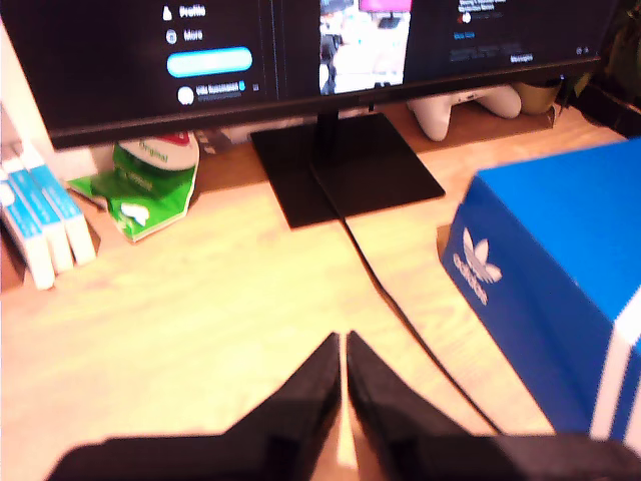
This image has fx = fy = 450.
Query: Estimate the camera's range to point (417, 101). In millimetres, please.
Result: roughly 607 mm
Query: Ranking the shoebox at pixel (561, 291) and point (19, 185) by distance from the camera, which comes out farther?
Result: point (19, 185)
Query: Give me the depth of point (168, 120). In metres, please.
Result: roughly 0.377 m
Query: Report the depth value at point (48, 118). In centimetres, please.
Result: roughly 34.7 cm
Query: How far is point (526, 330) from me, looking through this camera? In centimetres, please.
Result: roughly 34.5 cm
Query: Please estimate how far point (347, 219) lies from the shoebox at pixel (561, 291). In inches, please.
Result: roughly 9.4 in
